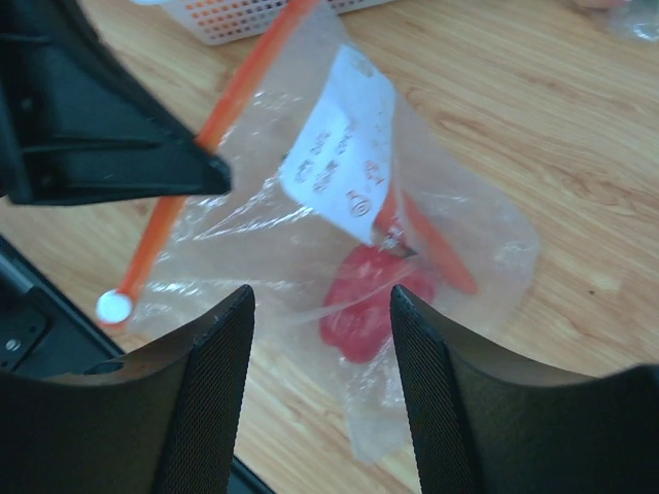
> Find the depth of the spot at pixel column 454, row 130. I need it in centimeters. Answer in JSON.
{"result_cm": 38.2}
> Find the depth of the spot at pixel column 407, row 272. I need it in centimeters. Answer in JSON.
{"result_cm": 34.9}
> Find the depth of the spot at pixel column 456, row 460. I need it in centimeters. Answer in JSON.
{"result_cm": 7.6}
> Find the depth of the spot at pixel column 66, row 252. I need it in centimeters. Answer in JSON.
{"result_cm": 41.8}
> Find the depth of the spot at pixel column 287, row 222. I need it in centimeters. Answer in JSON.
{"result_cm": 38.2}
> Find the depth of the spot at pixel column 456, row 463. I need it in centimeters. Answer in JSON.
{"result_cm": 7.6}
